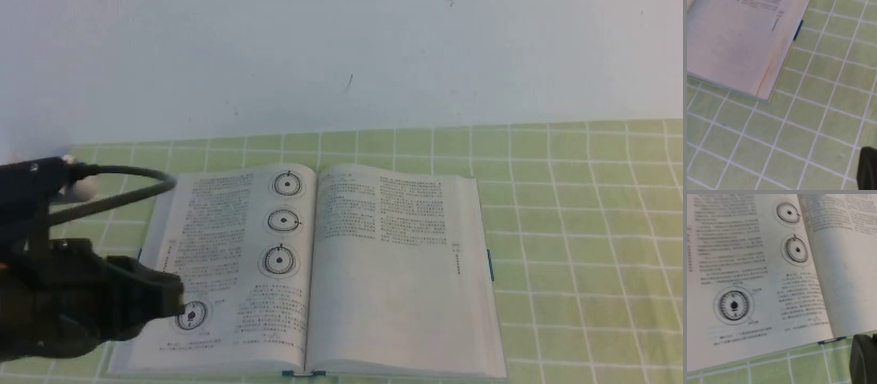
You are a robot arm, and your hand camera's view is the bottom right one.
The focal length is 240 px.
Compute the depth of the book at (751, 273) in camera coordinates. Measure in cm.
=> 29.5 cm
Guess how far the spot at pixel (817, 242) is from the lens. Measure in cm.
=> 35.3 cm
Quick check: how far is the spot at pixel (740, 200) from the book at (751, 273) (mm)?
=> 116 mm
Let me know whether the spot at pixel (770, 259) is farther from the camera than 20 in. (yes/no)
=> no
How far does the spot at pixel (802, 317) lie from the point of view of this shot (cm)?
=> 28.5 cm
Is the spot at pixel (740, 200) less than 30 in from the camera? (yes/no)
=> yes
